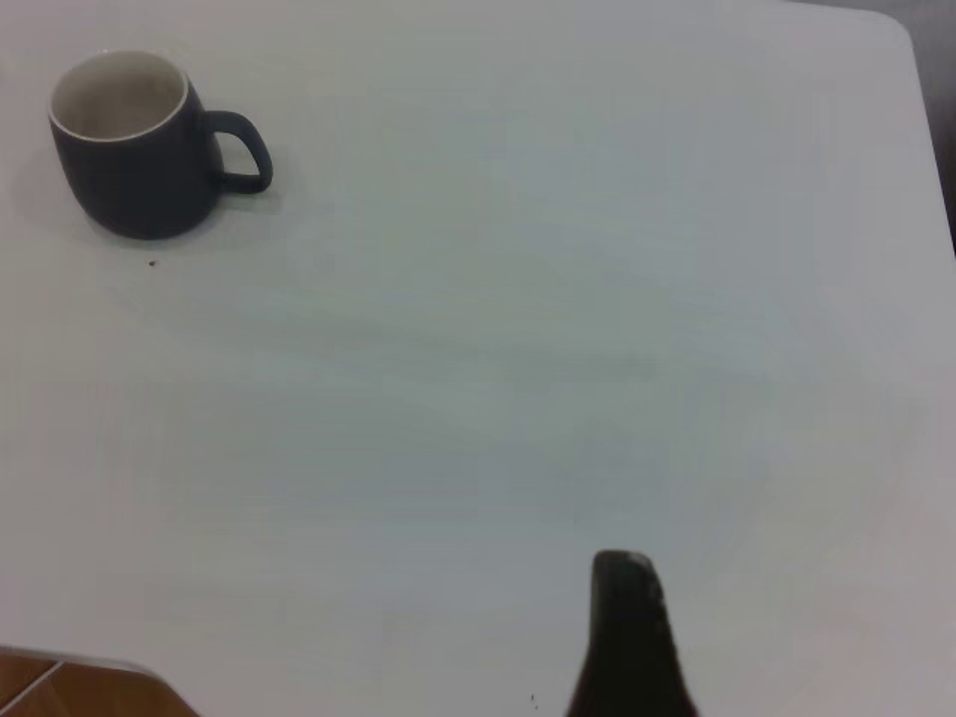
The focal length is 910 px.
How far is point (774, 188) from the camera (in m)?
0.62
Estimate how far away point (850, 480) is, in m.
0.51
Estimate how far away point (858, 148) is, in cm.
63.9
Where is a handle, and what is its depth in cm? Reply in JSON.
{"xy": [227, 123], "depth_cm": 54.7}
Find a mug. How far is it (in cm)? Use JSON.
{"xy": [135, 133], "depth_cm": 55.1}
